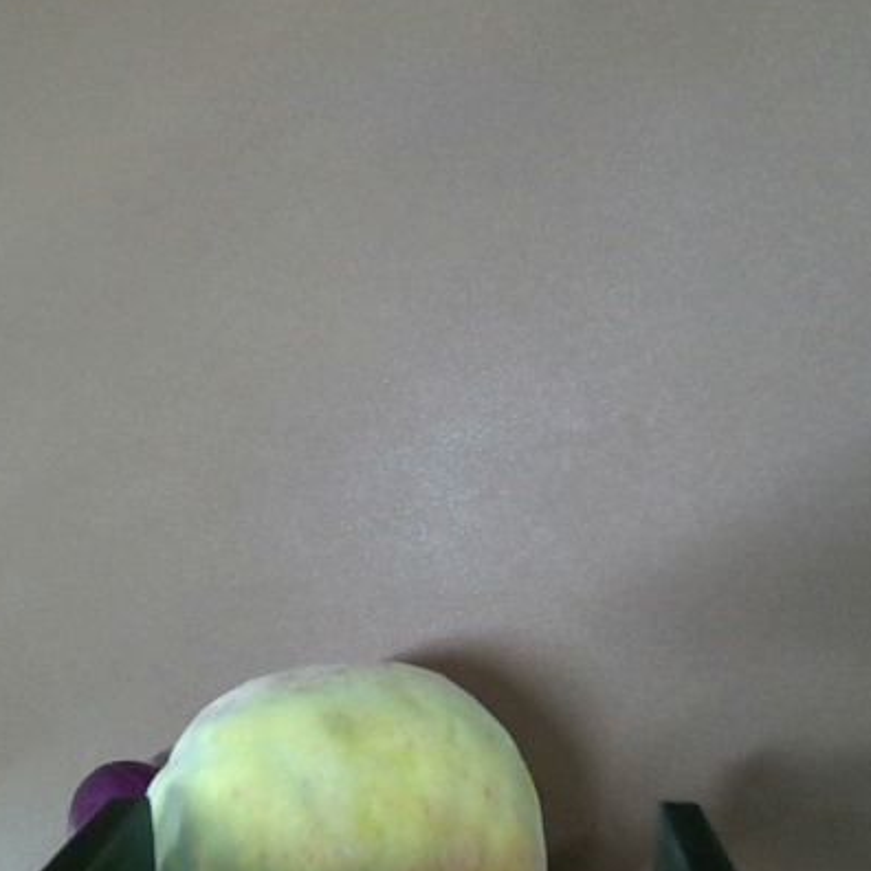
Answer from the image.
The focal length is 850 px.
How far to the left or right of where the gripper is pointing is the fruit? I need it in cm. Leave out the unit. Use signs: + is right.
-0.9

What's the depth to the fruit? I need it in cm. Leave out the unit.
14.6

